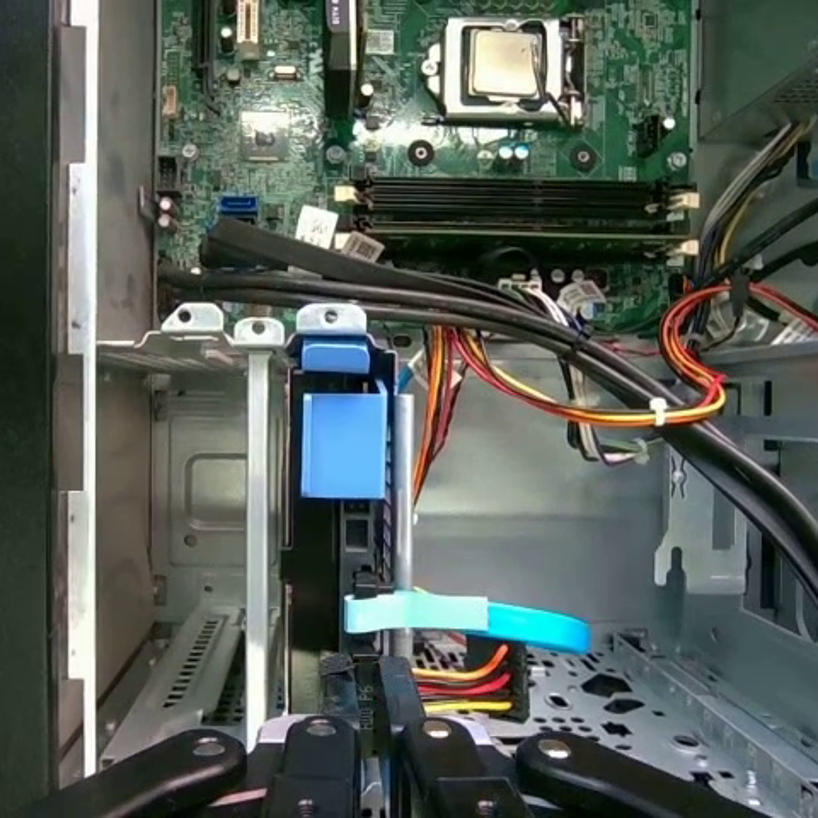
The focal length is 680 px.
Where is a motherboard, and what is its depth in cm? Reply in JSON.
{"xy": [505, 140], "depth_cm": 31.1}
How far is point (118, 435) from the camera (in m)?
0.267
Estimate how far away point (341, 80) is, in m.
0.256
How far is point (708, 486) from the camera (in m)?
0.271
